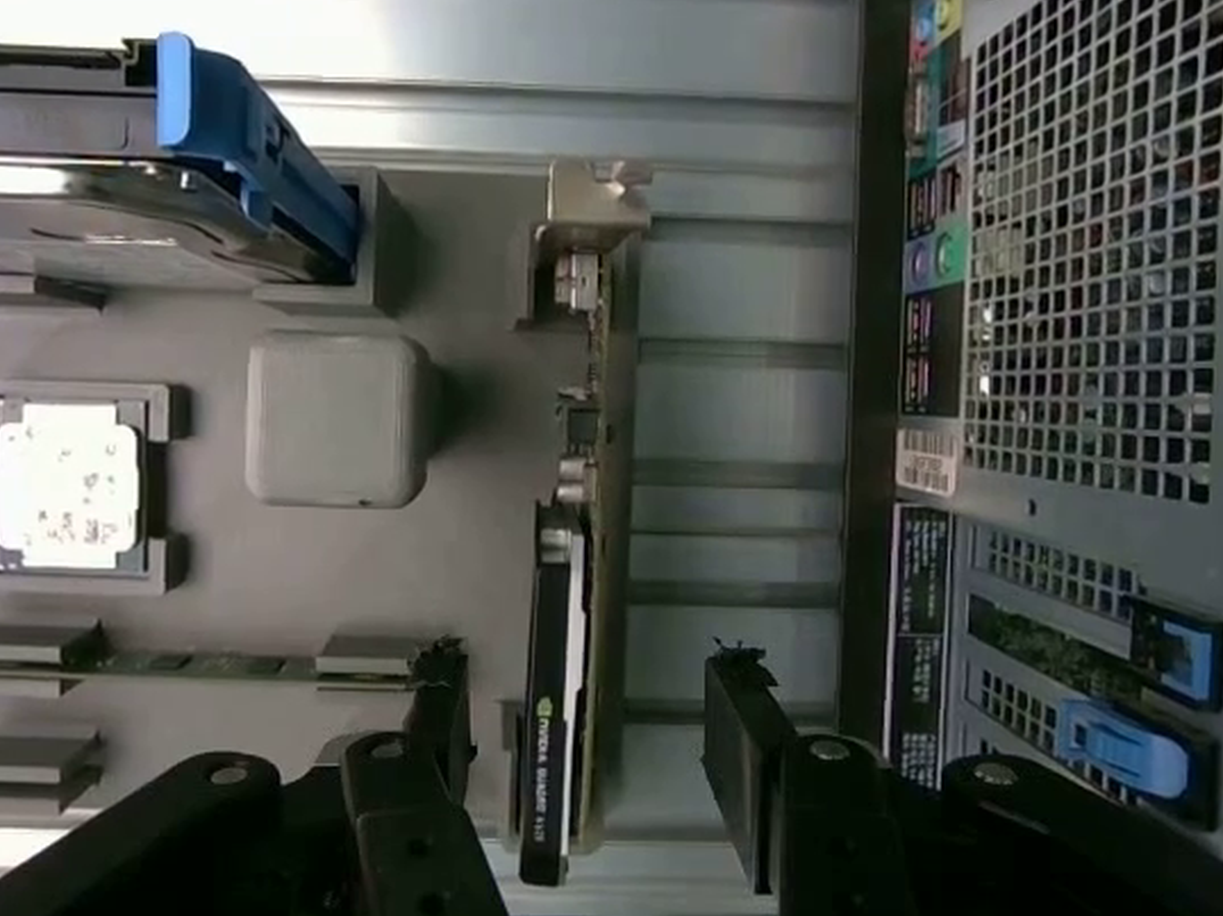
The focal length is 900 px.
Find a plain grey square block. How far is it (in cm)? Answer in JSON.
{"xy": [339, 419], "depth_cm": 14.6}
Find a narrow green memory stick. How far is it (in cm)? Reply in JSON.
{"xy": [205, 662], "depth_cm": 27.5}
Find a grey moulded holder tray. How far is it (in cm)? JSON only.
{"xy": [478, 389], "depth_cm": 28.7}
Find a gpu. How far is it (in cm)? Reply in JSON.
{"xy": [560, 619], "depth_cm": 21.5}
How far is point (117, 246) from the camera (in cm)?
18.4
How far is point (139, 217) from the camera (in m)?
0.152
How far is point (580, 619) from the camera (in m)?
0.215
